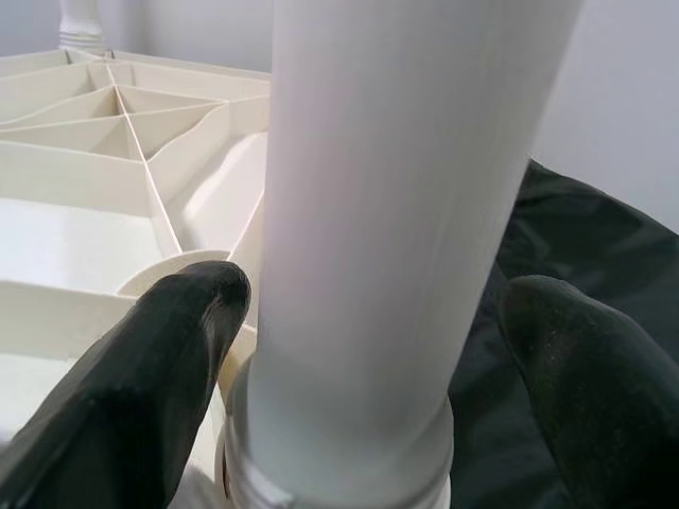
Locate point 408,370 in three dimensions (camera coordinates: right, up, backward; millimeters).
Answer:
(10, -18, -65)

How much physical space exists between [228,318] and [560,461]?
0.07m

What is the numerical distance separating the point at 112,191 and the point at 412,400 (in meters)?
0.22

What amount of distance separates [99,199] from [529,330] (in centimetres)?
23.3

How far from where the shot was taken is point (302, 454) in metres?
0.07

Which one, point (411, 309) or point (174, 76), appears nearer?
point (411, 309)

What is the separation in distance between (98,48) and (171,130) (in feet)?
0.68

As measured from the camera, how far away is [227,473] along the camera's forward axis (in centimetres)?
8.8

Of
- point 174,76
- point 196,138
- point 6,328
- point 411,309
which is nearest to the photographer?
point 411,309

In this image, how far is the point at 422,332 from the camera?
0.205 feet

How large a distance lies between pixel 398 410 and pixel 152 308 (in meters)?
0.04

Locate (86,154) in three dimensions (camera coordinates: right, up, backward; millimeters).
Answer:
(-135, 50, -226)

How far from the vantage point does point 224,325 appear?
0.276 ft

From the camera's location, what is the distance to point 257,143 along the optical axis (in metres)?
0.37

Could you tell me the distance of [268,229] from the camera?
6.4cm

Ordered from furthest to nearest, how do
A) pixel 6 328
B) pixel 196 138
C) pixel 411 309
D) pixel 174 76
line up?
pixel 174 76
pixel 196 138
pixel 6 328
pixel 411 309

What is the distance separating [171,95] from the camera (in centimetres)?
35.0

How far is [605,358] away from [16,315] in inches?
6.47

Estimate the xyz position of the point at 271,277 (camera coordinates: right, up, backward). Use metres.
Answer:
(-0.011, -0.004, -0.065)

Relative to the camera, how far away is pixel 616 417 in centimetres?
6.2

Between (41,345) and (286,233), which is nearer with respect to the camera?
(286,233)

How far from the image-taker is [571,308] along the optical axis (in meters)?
0.08

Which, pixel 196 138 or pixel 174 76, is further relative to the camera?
pixel 174 76
